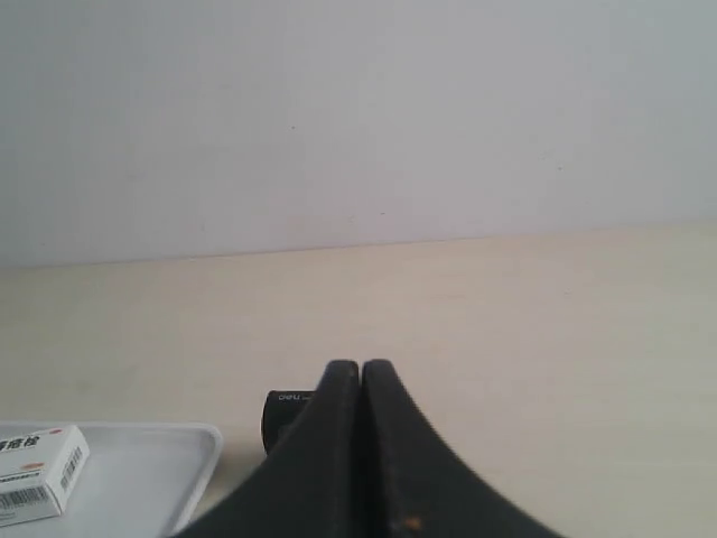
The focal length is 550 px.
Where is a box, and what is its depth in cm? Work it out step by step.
Position in the image: (39, 470)
Endpoints: (44, 427), (44, 518)
Size in pixels = 518 - 427 = 91 px
Real size ≈ 6.3 cm
Distance from the camera = focal length * real size / size in pixels = 550 * 6.3 / 91 = 38.1 cm
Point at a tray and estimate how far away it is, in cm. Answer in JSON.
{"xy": [168, 465], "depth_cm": 40.5}
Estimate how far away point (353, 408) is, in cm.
9.5
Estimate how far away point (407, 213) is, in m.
0.67
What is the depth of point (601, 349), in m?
0.45
